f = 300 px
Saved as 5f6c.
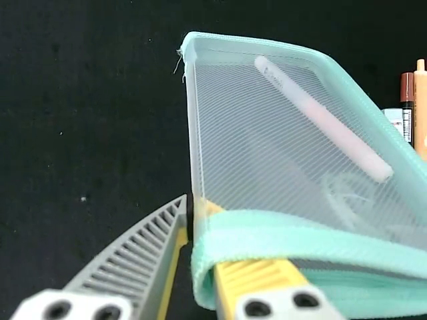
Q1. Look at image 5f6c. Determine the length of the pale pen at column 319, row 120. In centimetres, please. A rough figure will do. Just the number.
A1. 12

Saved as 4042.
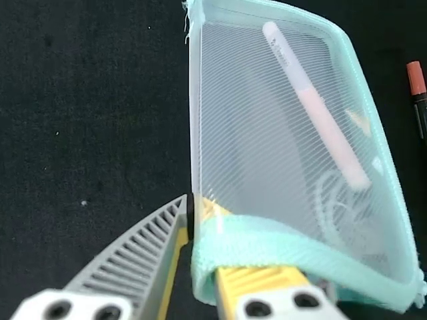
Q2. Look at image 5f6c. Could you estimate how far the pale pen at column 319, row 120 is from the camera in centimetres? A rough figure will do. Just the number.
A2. 20

